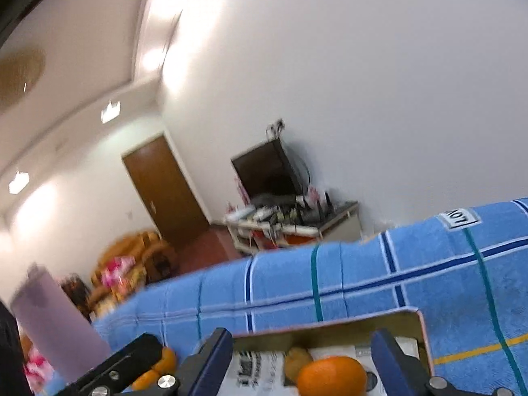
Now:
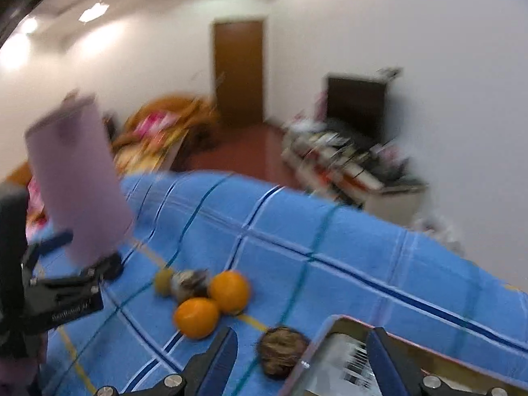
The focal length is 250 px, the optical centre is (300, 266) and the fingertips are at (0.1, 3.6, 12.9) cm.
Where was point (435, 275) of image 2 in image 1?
[286, 273]
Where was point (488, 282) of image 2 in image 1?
[331, 250]
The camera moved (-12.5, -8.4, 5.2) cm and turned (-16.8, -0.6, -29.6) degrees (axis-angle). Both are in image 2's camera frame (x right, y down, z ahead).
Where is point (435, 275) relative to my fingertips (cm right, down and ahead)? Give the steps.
In image 1: (286, 273)
Lens distortion: too large to triangulate
Depth by eye: about 19.8 cm
Right of the camera: about 12.0 cm
Down from the camera: about 0.7 cm
From the fingertips = (right, down, depth) - fingertips = (12.0, 0.7, 19.8) - (0.1, 3.6, 12.9) = (11.9, -2.9, 6.9) cm
Between the fingers? no
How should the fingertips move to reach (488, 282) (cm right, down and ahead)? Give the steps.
In image 1: (331, 250)
Lens distortion: too large to triangulate
Depth by eye: about 18.7 cm
Right of the camera: about 17.8 cm
Down from the camera: about 1.5 cm
From the fingertips = (right, down, depth) - fingertips = (17.8, 1.5, 18.7) - (0.1, 3.6, 12.9) = (17.7, -2.1, 5.8) cm
Between the fingers? no
